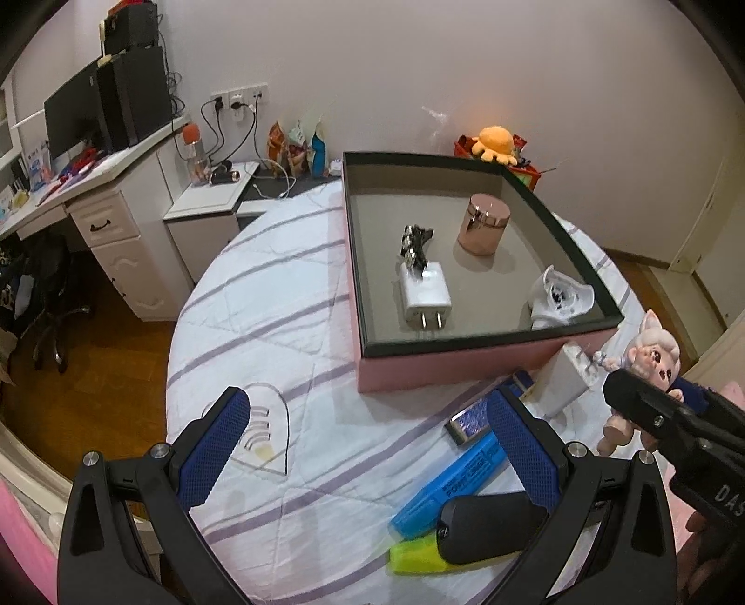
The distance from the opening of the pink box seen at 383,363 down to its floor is 5 centimetres.
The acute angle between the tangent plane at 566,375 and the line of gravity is 19 deg.
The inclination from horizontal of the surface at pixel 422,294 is 4 deg.
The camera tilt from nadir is 40 deg.
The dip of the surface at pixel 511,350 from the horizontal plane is 85 deg.
